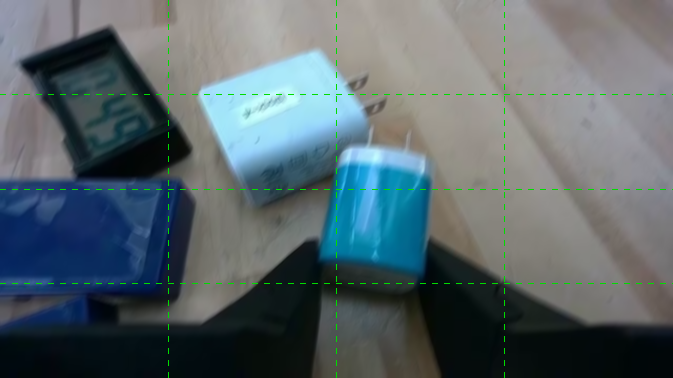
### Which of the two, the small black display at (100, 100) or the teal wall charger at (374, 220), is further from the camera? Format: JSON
{"estimate": "small black display"}

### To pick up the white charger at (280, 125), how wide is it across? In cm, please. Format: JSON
{"estimate_cm": 4.2}

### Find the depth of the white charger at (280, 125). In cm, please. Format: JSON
{"estimate_cm": 9.7}

